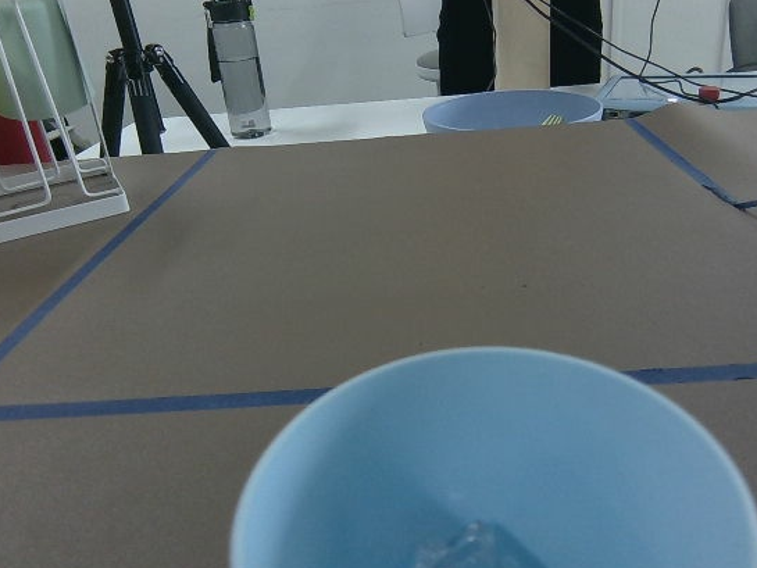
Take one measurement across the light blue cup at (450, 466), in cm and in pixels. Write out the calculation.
True size ≈ 8.2 cm
Endpoints: (256, 466), (736, 466)
Apparent size = 736 - 256 = 480 px
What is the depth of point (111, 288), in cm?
37.2
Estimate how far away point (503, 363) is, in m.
0.13
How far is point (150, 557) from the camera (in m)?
0.20
